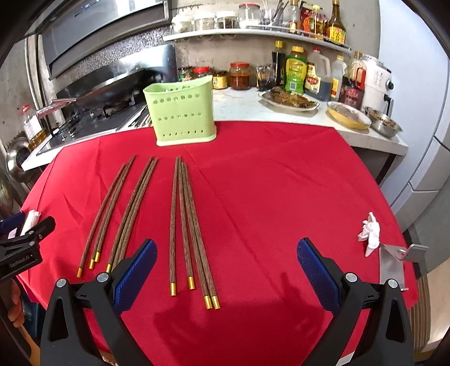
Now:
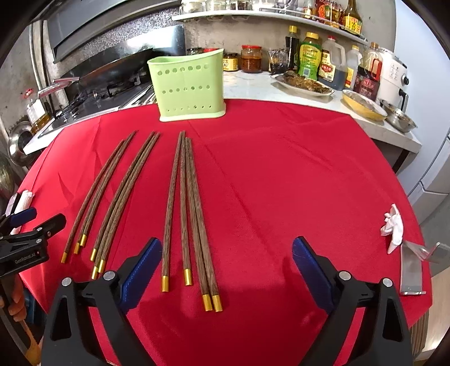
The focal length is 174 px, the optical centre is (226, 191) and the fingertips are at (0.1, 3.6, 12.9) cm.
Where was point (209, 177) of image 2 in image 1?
[204, 200]
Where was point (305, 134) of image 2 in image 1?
[289, 152]
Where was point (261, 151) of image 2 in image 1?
[249, 173]
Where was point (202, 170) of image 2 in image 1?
[198, 193]
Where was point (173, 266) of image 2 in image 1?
[178, 275]
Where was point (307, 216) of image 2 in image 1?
[290, 230]
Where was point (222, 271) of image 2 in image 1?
[220, 279]
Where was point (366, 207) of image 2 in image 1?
[345, 216]
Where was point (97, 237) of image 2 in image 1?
[110, 254]
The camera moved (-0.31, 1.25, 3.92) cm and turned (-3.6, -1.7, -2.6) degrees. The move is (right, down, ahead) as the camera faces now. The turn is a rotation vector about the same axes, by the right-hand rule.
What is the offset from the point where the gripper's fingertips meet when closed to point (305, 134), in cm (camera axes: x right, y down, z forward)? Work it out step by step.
Same point in image 1: (289, 152)
Lens distortion: too large to triangulate
Estimated depth ≈ 28.6 cm
Right of the camera ≈ 14.5 cm
Down from the camera ≈ -10.7 cm
Offset = (right, down, depth) - fingertips = (14.5, -10.7, 28.6) - (0.1, 3.6, 12.9) = (14.4, -14.3, 15.7) cm
Between the fingers? no
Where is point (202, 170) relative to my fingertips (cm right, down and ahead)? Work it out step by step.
Same point in image 1: (198, 193)
Lens distortion: small
Without the rotation = (198, 193) rotated by (3.6, 1.7, 2.6) degrees = (203, 181)
Shift in y = 181 - 170 = 11 px
Pixels from centre = 181 - 191 = -10 px
Depth = (focal length × move down - pixels from centre × move ahead) / shift = (174 × 1.25 - (-10) × 3.92) / 11 = (217.5 - (-39.2)) / 11 = 256.7 / 11 = 23.3 cm
Right of the camera ≈ -3.4 cm
Down from the camera ≈ -3.0 cm
Offset = (right, down, depth) - fingertips = (-3.4, -3.0, 23.3) - (0.1, 3.6, 12.9) = (-3.5, -6.6, 10.4) cm
Between the fingers? no
